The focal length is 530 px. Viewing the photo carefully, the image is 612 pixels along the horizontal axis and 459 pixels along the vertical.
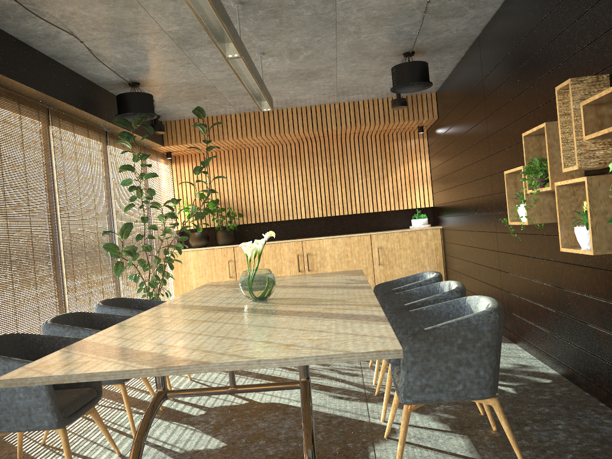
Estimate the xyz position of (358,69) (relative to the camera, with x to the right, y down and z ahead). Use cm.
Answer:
(70, -212, 703)

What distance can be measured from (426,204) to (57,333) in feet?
23.9

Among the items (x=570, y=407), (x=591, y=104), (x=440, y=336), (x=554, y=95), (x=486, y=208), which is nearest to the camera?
(x=440, y=336)

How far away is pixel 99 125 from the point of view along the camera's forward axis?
7044 millimetres

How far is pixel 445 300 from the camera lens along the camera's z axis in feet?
12.7

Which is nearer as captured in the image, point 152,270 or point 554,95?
point 554,95

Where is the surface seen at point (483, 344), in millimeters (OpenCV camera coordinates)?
(996, 644, 2969)

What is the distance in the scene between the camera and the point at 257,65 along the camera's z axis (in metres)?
6.46

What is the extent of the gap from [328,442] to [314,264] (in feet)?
19.3

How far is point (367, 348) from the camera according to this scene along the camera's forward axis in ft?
7.59

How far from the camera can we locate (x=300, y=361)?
7.44 ft

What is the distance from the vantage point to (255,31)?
536 centimetres

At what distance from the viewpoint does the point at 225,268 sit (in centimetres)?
953

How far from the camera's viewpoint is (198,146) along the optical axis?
928 centimetres

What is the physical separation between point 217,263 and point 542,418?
673 cm

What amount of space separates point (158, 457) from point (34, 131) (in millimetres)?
3751

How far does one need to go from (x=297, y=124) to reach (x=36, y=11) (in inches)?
193

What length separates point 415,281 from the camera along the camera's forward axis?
532 centimetres

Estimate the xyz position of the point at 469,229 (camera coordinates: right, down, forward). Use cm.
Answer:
(227, 0, 735)

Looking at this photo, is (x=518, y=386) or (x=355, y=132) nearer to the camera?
(x=518, y=386)

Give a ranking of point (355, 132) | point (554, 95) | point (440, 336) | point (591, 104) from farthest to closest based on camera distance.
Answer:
point (355, 132) > point (554, 95) > point (591, 104) > point (440, 336)

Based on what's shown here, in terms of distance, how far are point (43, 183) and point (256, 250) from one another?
2.84m

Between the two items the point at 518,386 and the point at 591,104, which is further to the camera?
the point at 518,386
